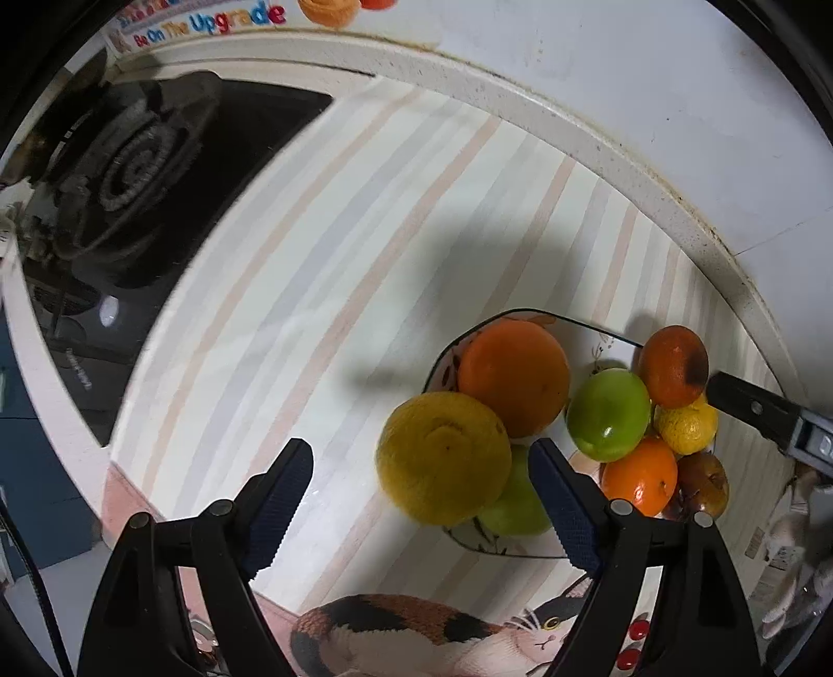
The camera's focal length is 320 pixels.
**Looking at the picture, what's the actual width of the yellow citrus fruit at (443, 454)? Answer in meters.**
0.058 meters

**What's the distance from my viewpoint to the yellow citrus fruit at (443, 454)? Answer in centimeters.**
11.9 centimeters

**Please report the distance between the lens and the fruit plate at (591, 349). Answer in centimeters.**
19.9 centimeters

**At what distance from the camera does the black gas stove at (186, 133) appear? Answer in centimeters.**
18.3 centimeters

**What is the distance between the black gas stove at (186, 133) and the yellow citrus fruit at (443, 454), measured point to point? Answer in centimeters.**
33.9 centimeters

